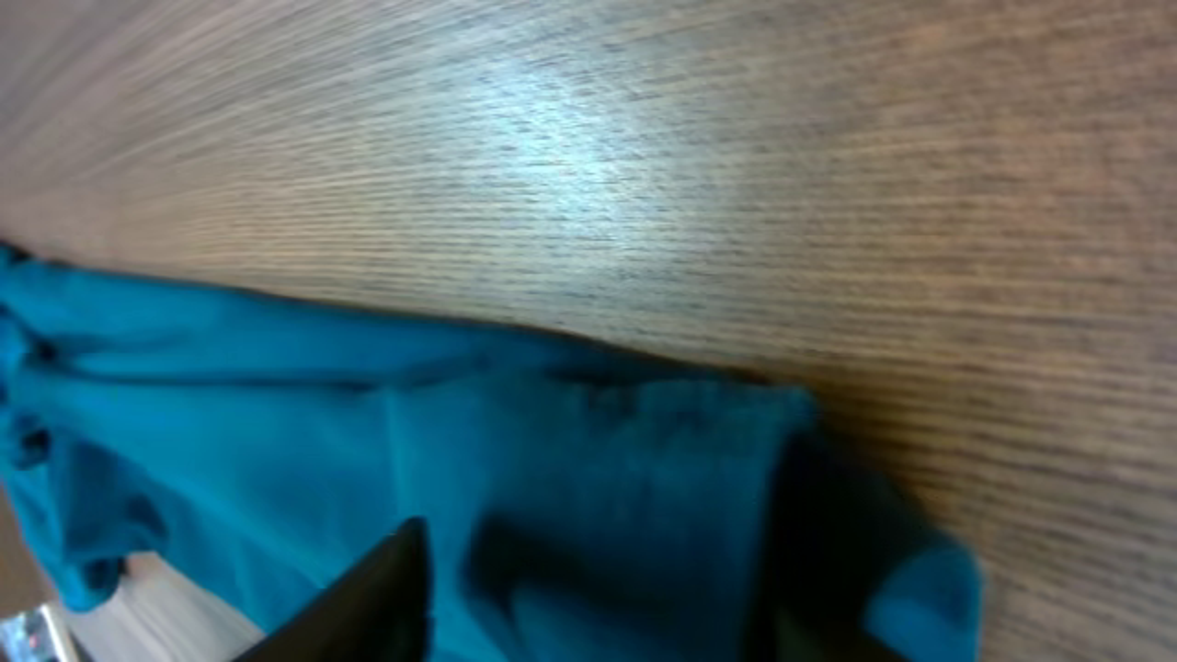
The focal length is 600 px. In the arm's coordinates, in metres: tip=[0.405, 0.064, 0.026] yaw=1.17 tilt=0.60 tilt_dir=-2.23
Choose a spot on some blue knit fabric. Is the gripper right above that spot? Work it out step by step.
Blue knit fabric: pixel (239, 425)
Spot straight below the gripper: (585, 544)
Gap right in the image ≈ -0.159 m
Gap up in the image ≈ -0.030 m (measured parallel to the ground, though from here the point appears above the landing spot)
Image right, in the arm's axes = (cos(yaw), sin(yaw)) = (cos(1.17), sin(1.17)) = (0.390, 0.921)
Image up, in the arm's axes = (-sin(yaw), cos(yaw)) = (-0.921, 0.390)
Move = gap right * image right + gap up * image up = -0.159 * (0.390, 0.921) + (-0.030) * (-0.921, 0.390) = (-0.034, -0.158) m
Goal = tip + move = (0.405, 0.064) + (-0.034, -0.158) = (0.371, -0.094) m
Distance to move = sqrt((-0.034)^2 + (-0.158)^2) = 0.162 m
Lined up (within 0.02 m)? 0.162 >= 0.02, so no
